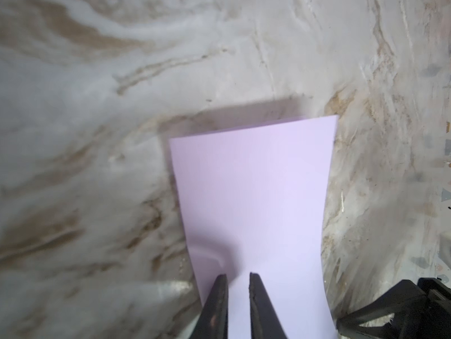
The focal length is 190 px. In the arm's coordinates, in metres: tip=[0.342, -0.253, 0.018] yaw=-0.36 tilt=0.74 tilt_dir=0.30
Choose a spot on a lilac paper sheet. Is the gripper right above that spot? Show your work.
Lilac paper sheet: at (251, 175)
Going straight down, the gripper lands at: (230, 282)
Error right in the picture ≈ 0.012 m
Error up in the picture ≈ 0.051 m
Picture right, in the arm's axes = (cos(yaw), sin(yaw)) = (cos(-0.36), sin(-0.36)) = (0.936, -0.352)
Picture up, in the arm's axes = (-sin(yaw), cos(yaw)) = (0.352, 0.936)
Move = error right × picture right + error up × picture up = 0.012 × (0.936, -0.352) + 0.051 × (0.352, 0.936) = (0.029, 0.044) m
New position = tip + move = (0.342, -0.253) + (0.029, 0.044) = (0.371, -0.209) m
Length of the move = √(0.029² + 0.044²) = 0.053 m
Lined up (within 0.02 m)? 0.053 ≥ 0.02, so no
